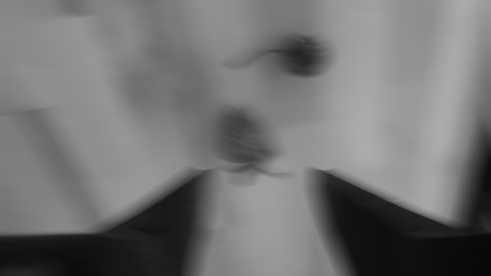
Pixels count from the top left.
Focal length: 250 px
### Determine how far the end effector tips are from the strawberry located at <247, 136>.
2.8 inches

